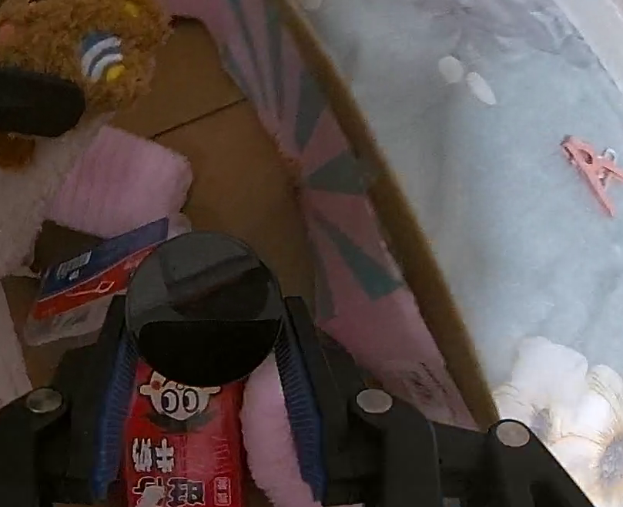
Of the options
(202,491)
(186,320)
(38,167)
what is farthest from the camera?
(202,491)

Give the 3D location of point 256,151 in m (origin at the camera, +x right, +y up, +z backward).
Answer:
(-0.027, 0.051, -0.232)

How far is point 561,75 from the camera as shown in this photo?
0.267 metres

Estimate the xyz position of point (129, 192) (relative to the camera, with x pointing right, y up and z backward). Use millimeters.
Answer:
(-78, 26, -192)

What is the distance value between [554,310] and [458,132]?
11.2 centimetres

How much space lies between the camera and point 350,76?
252mm

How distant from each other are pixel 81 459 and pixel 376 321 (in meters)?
0.117

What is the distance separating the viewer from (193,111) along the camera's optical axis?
233mm

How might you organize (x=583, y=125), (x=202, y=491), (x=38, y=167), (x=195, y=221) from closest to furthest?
1. (x=38, y=167)
2. (x=202, y=491)
3. (x=195, y=221)
4. (x=583, y=125)

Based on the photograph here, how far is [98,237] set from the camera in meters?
0.204

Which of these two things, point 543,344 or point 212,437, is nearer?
point 212,437

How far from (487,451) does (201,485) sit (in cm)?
13.3

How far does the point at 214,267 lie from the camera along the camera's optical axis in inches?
4.17

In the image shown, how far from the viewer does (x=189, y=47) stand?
9.40 inches

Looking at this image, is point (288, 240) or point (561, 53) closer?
point (288, 240)

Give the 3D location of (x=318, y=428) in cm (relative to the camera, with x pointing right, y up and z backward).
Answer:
(0.2, -3.1, -8.0)

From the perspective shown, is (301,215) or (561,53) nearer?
(301,215)

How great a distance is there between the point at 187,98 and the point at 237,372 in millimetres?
174

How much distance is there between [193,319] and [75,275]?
0.375 ft

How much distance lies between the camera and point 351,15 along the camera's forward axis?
25.8 cm

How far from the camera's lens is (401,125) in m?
0.249

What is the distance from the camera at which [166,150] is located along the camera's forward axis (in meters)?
0.206
